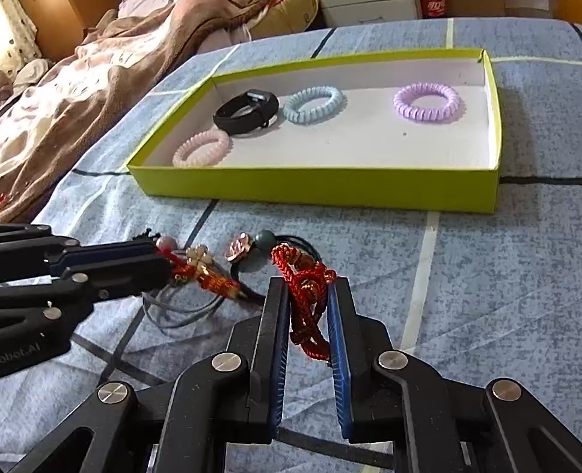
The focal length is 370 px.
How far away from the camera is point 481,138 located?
0.222 m

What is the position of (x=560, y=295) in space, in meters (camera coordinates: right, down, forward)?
(0.127, 0.032, 0.141)

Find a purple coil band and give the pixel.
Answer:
(421, 102)

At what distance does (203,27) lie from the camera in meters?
0.830

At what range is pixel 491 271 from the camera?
6.48 inches

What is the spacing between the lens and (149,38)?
1181mm

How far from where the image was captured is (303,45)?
426 mm

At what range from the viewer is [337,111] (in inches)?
11.58

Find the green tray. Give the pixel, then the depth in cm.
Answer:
(307, 184), 21.8 cm

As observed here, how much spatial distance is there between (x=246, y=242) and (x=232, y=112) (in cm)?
18.8

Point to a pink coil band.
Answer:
(201,148)

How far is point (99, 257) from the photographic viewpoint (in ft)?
0.545

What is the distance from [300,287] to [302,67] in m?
0.261

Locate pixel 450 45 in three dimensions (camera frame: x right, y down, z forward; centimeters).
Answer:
(16.3, -19.3, 31.7)

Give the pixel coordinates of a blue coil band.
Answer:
[315,104]

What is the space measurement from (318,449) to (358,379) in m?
0.085

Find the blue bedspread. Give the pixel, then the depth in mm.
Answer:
(547, 304), 141 mm

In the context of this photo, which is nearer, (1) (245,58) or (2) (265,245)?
(2) (265,245)

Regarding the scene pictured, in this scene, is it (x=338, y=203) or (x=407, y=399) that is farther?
(x=338, y=203)

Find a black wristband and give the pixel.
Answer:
[245, 112]

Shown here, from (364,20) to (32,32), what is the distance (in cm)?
244.0

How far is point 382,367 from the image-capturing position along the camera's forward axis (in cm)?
7.9

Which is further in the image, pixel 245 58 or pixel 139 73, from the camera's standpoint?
pixel 139 73
